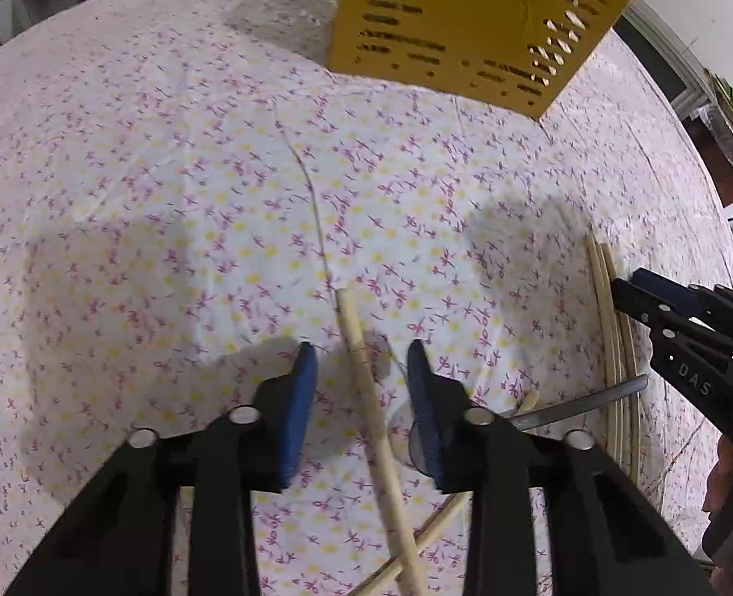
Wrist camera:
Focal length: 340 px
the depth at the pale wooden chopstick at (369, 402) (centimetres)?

The depth is 13.7 centimetres.

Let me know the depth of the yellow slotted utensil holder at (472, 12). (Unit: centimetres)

Close to 12.7 centimetres.

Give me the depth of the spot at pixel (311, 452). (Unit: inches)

About 5.1 inches.

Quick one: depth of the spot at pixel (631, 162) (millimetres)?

Looks like 217 millimetres.

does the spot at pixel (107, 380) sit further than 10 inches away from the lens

No.

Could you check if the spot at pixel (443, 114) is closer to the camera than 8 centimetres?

No.

